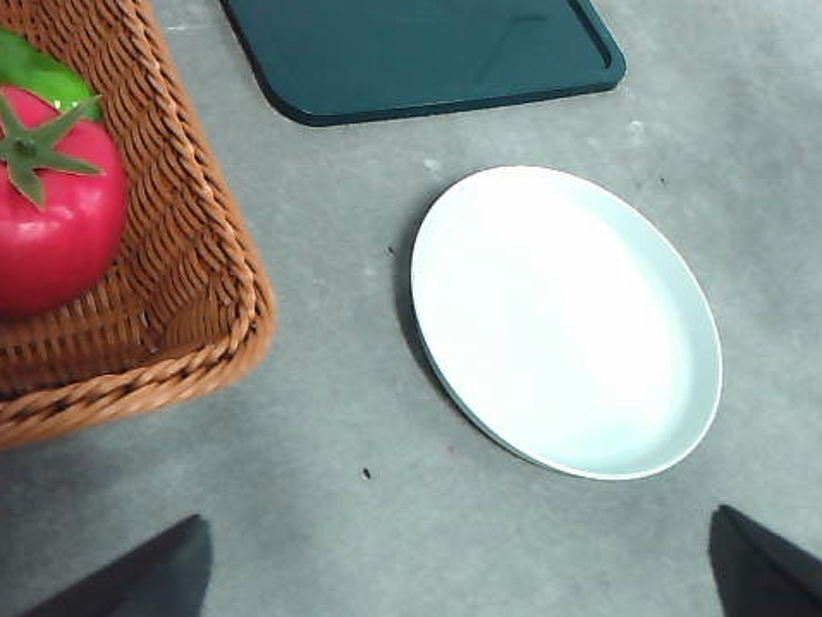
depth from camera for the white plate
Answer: About 0.430 m
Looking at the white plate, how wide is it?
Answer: About 0.187 m
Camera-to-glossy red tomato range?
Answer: About 0.253 m
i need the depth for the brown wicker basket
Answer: About 0.301 m
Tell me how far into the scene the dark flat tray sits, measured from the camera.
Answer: About 0.484 m
